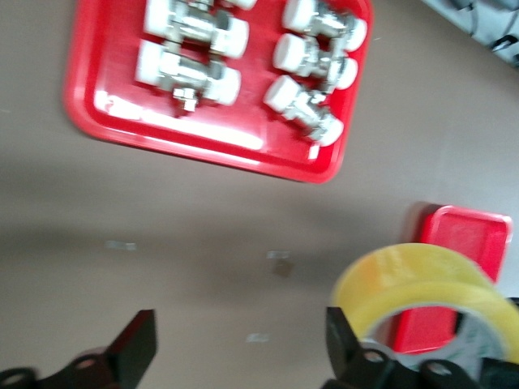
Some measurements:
Question: In the wrist camera image, what side-to-side and up-down translation aligns the tool tip with the plain red rectangular plastic tray at (242, 135), in centimeters? Format: JSON Positive means right and down.
Answer: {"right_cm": -1.6, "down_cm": -12.1}

Question: Quick one: fingertip distance to the tape at (397, 279), in centimeters? Format: JSON
Answer: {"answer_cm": 12.3}

Question: how far away is the plain red rectangular plastic tray at (242, 135) from the camera in this shot
Give it in centimeters. Format: JSON
Answer: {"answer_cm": 40.7}

